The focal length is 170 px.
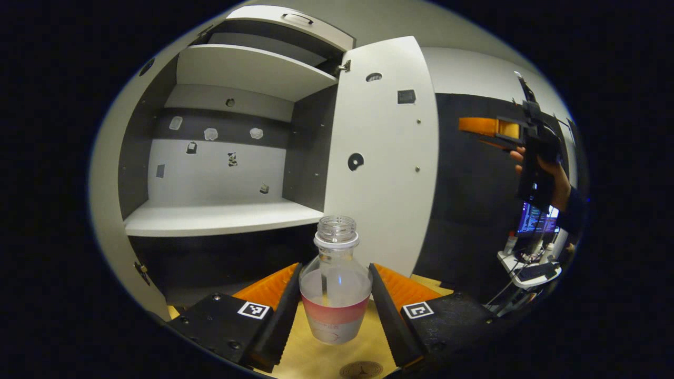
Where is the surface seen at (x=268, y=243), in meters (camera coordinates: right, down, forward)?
(-0.231, 0.198, 0.515)

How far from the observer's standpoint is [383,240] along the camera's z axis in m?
0.288

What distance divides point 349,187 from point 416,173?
141 mm

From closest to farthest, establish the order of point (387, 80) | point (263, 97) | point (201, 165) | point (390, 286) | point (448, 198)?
point (390, 286), point (387, 80), point (201, 165), point (263, 97), point (448, 198)

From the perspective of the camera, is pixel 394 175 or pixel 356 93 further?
pixel 356 93

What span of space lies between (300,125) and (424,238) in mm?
497

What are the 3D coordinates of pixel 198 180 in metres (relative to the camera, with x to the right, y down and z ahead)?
(-0.418, -0.040, 0.386)

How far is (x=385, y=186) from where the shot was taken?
0.290 m

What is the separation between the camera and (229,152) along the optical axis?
439mm

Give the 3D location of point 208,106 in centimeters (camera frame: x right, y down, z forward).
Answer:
(-39.7, -30.0, 34.2)

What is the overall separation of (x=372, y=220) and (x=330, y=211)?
0.113 m

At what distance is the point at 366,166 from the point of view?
0.316m

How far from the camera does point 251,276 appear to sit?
333 millimetres

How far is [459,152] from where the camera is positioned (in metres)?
0.866

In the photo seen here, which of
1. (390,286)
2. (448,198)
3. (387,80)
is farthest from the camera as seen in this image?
(448,198)

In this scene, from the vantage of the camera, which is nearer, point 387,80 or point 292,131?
point 387,80

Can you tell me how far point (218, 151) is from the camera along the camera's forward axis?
16.27 inches

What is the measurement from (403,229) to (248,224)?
281 millimetres

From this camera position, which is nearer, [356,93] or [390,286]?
[390,286]

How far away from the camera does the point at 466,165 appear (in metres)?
0.833

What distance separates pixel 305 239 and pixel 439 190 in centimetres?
94.3

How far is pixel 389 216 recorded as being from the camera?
282 millimetres

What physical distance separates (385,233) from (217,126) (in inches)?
22.12
